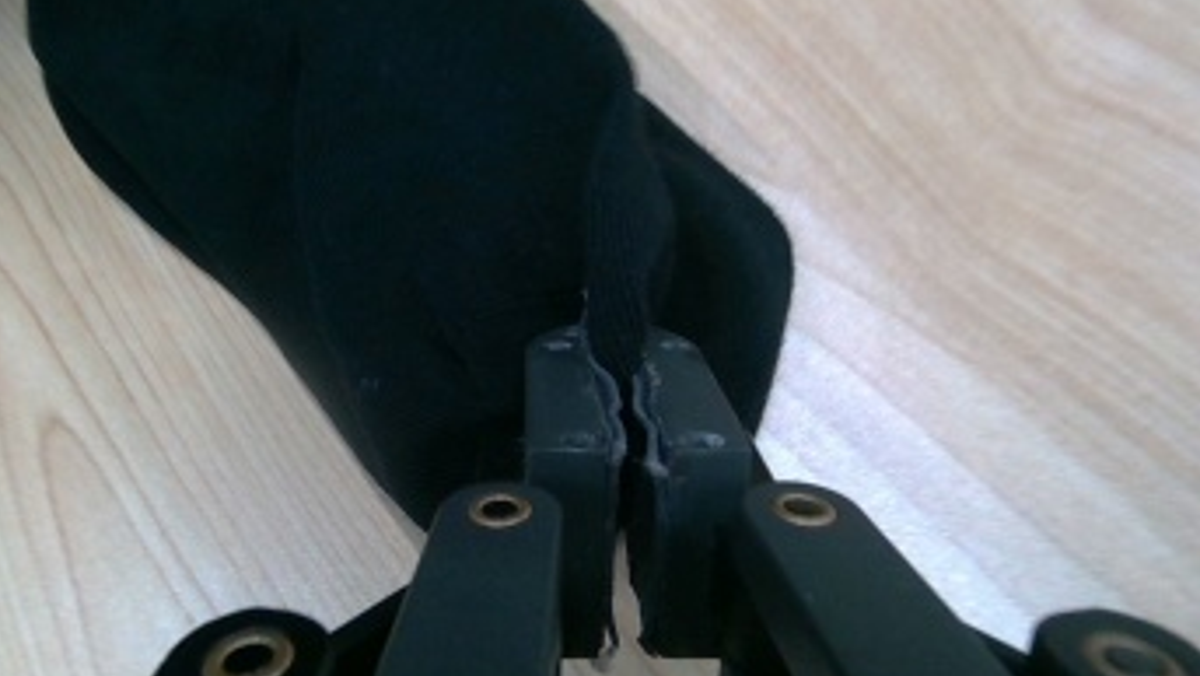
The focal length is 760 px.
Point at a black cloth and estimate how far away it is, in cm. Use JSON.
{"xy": [348, 99], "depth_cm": 14.0}
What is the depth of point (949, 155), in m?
0.128
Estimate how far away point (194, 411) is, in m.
0.137
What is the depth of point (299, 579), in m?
0.123
